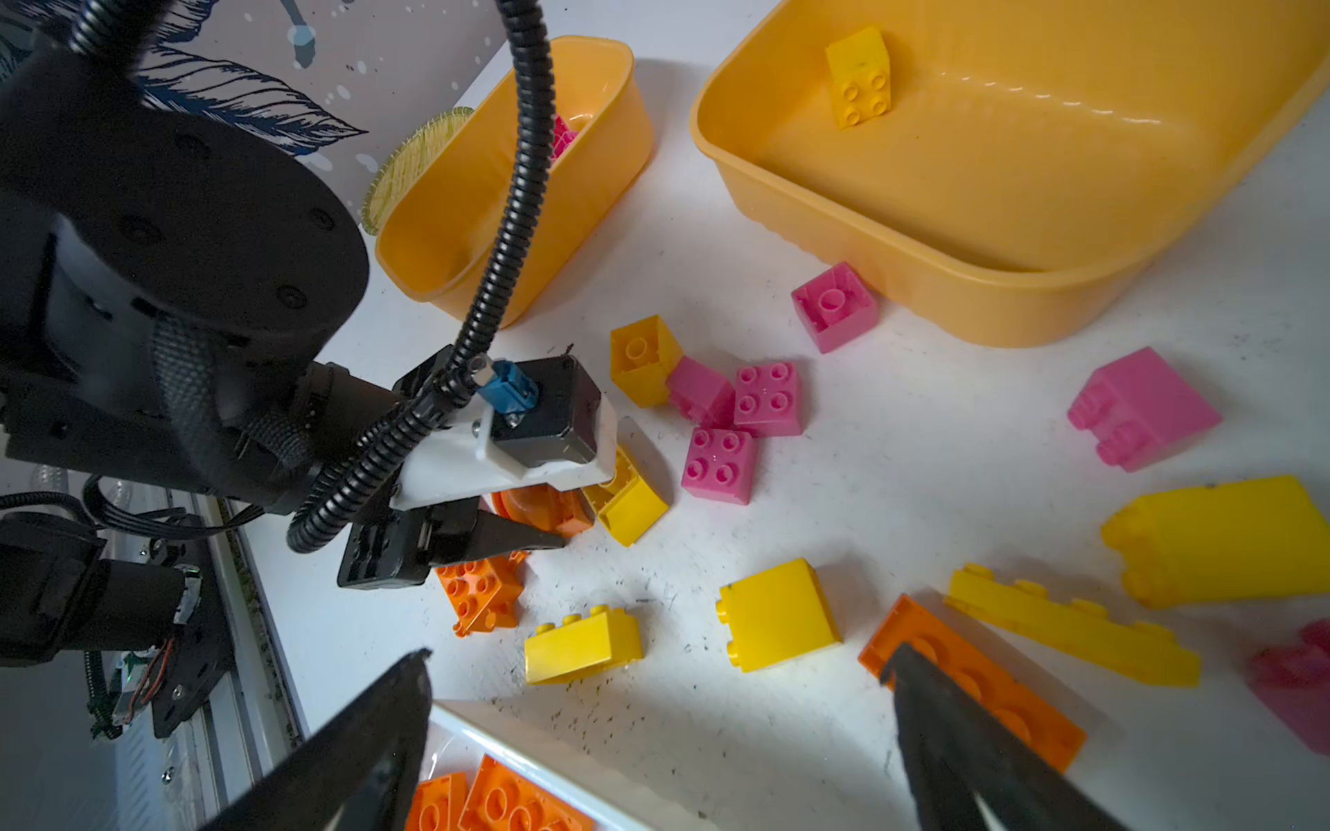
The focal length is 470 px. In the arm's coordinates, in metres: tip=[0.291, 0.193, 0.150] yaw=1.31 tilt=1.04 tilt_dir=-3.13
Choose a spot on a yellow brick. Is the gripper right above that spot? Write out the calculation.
Yellow brick: at (773, 610)
Going straight down, the gripper lands at: (788, 681)
Gap right in the image ≈ 0.003 m
Gap up in the image ≈ 0.024 m
Image right, in the arm's axes = (cos(yaw), sin(yaw)) = (cos(1.31), sin(1.31)) = (0.258, 0.966)
Image up, in the arm's axes = (-sin(yaw), cos(yaw)) = (-0.966, 0.258)
Move = gap right × image right + gap up × image up = 0.003 × (0.258, 0.966) + 0.024 × (-0.966, 0.258) = (-0.022, 0.009) m
New position = tip + move = (0.291, 0.193) + (-0.022, 0.009) = (0.269, 0.202) m
Distance to move = √((-0.022)² + 0.009²) = 0.024 m
Lined up (within 0.02 m)? 0.024 ≥ 0.02, so no
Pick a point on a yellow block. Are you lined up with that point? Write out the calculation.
Yellow block: at (1138, 650)
Going straight down, the gripper lands at: (788, 681)
Gap right in the image ≈ 0.113 m
Gap up in the image ≈ 0.006 m
Image right, in the arm's axes = (cos(yaw), sin(yaw)) = (cos(1.31), sin(1.31)) = (0.258, 0.966)
Image up, in the arm's axes = (-sin(yaw), cos(yaw)) = (-0.966, 0.258)
Move = gap right × image right + gap up × image up = 0.113 × (0.258, 0.966) + 0.006 × (-0.966, 0.258) = (0.023, 0.111) m
New position = tip + move = (0.291, 0.193) + (0.023, 0.111) = (0.314, 0.304) m
Distance to move = √(0.023² + 0.111²) = 0.113 m
Lined up (within 0.02 m)? 0.113 ≥ 0.02, so no
